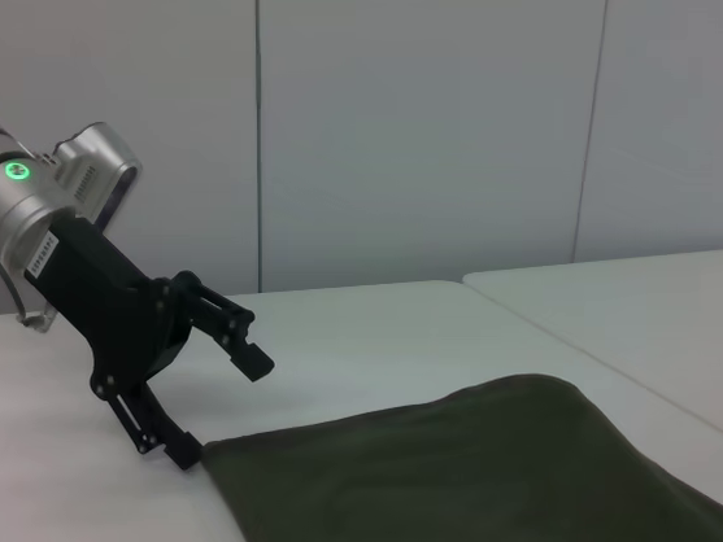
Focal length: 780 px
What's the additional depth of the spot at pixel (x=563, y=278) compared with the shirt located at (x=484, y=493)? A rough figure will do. 43 centimetres
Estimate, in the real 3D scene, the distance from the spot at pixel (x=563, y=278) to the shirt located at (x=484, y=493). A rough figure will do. 48 centimetres
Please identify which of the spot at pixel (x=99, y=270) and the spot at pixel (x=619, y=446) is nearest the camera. The spot at pixel (x=99, y=270)
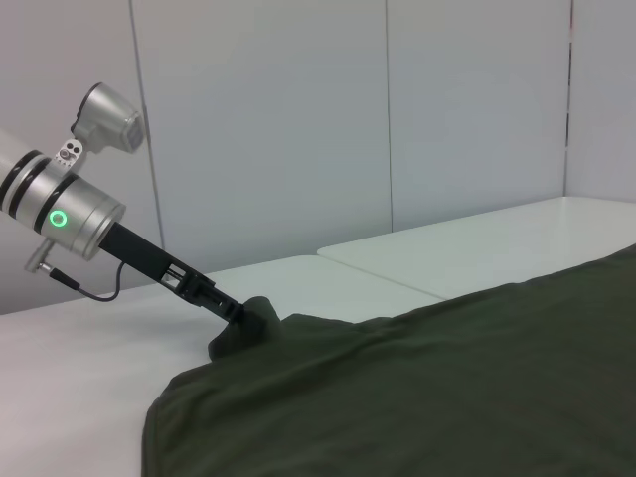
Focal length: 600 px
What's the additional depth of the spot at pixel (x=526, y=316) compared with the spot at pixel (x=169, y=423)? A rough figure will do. 17 centimetres
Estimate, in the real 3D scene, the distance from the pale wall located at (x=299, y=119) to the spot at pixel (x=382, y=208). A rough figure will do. 21 centimetres
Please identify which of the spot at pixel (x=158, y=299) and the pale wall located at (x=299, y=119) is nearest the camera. The spot at pixel (x=158, y=299)
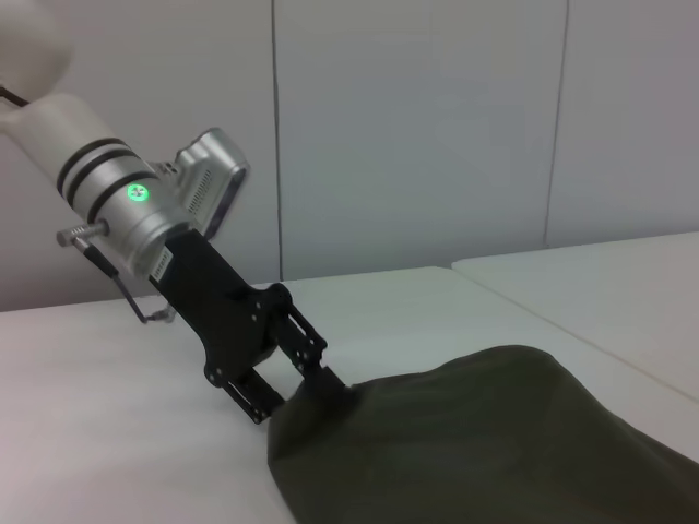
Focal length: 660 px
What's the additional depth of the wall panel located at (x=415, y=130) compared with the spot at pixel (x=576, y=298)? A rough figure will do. 12 centimetres
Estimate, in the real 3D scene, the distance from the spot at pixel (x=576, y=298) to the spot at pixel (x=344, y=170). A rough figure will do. 32 centimetres
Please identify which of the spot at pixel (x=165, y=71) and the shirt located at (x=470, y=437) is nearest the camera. The shirt located at (x=470, y=437)
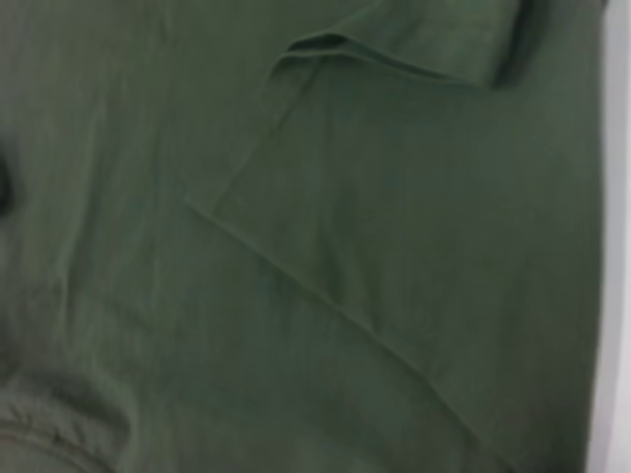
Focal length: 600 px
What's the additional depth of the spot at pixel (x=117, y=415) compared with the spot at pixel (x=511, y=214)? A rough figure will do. 7 centimetres
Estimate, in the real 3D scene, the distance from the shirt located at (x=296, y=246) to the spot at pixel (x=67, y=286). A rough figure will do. 14 centimetres
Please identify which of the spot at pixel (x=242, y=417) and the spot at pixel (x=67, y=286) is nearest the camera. The spot at pixel (x=242, y=417)
